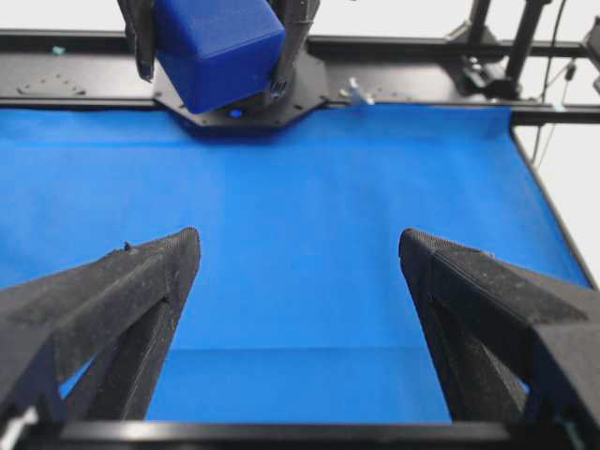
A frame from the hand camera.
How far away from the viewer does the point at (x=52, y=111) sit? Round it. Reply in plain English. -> Roughly 66 cm from the viewpoint.
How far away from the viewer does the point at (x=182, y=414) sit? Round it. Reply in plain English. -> Roughly 41 cm from the viewpoint.
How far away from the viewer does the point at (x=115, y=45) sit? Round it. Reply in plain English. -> Roughly 78 cm from the viewpoint.
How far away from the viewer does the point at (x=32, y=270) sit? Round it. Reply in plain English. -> Roughly 50 cm from the viewpoint.
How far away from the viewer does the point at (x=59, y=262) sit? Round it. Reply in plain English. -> Roughly 51 cm from the viewpoint.
